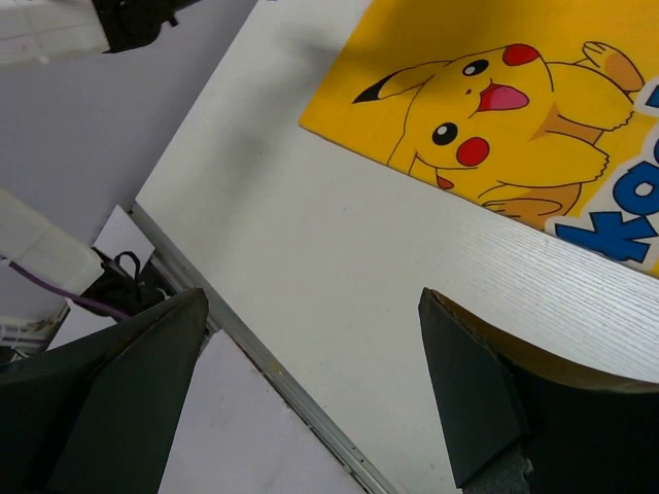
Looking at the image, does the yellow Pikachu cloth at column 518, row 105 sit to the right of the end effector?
Yep
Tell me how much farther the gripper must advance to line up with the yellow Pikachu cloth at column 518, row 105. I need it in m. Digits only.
0.314
